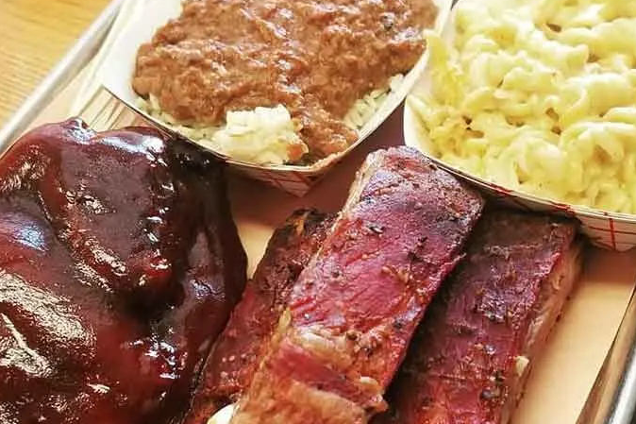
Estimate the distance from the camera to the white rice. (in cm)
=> 50.6 centimetres
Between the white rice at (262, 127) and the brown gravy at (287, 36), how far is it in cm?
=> 4.7 centimetres
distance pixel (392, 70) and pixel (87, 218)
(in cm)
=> 13.6 centimetres
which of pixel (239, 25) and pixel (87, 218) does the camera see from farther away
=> pixel (239, 25)
